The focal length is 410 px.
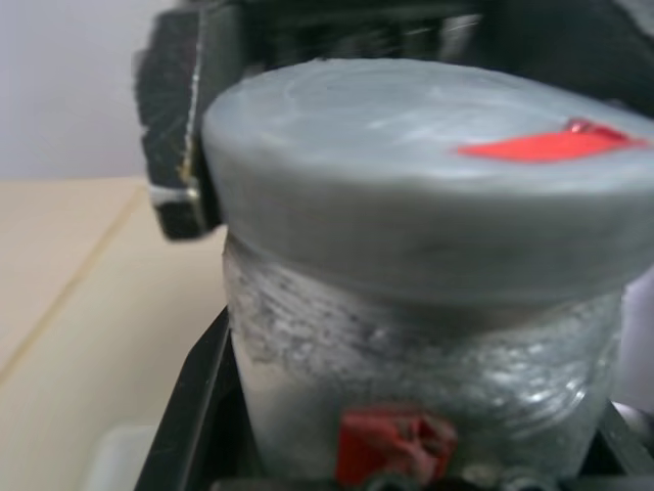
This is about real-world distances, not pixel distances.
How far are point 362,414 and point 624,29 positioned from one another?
0.222 feet

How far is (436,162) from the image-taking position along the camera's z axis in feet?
0.176

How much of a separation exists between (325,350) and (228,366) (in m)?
0.018

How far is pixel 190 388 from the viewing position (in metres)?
0.062

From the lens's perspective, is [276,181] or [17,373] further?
[17,373]

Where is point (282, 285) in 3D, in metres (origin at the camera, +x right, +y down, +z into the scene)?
(-0.007, 0.006, 0.061)

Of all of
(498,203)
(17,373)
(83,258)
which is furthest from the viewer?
(83,258)

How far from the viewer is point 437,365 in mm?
57

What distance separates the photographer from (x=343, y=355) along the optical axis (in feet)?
0.189

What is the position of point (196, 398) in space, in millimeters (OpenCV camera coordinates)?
(-20, 23, 61)

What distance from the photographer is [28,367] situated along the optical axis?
0.286 metres

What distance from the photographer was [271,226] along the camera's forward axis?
0.059 meters

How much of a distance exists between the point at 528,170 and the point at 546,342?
0.026 m

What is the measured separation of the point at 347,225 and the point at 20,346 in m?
0.354

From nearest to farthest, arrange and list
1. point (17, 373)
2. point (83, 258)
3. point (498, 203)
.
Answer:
point (498, 203) < point (17, 373) < point (83, 258)

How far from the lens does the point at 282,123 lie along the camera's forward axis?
0.062 m

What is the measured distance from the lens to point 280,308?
0.197ft

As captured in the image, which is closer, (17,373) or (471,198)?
(471,198)

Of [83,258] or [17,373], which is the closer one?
[17,373]

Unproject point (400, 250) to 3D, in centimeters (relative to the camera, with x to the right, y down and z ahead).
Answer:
(1.0, 0.0, 5.4)

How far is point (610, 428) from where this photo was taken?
0.064m
